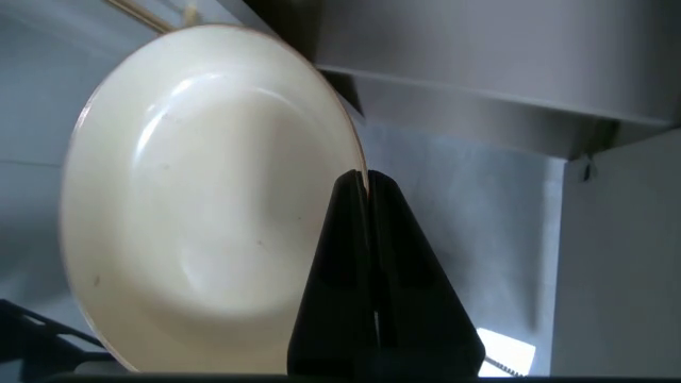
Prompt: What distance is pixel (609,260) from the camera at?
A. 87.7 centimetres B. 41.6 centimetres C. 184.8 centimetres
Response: B.

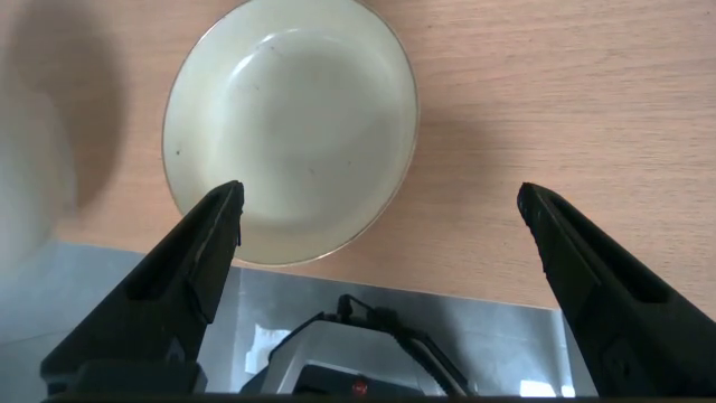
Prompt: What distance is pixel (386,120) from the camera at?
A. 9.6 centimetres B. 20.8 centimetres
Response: B.

